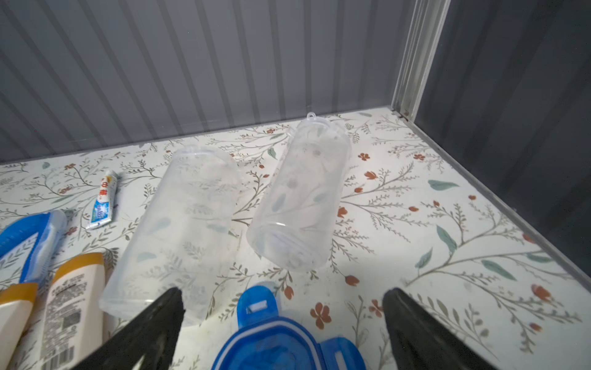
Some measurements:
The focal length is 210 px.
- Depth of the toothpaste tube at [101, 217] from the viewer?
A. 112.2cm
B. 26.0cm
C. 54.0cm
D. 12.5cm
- B
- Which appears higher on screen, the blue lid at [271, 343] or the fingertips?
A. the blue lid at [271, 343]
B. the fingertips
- B
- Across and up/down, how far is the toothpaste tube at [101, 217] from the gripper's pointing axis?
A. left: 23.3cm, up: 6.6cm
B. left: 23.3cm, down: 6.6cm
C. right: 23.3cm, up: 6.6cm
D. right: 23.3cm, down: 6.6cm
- B
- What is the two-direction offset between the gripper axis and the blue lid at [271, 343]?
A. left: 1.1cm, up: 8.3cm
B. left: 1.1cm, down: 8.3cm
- B
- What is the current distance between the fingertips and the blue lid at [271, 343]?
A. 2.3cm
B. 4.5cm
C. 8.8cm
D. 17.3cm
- C
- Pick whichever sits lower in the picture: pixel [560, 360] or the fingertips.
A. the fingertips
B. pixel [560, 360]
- B
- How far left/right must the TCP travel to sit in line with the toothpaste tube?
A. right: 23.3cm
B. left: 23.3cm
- B
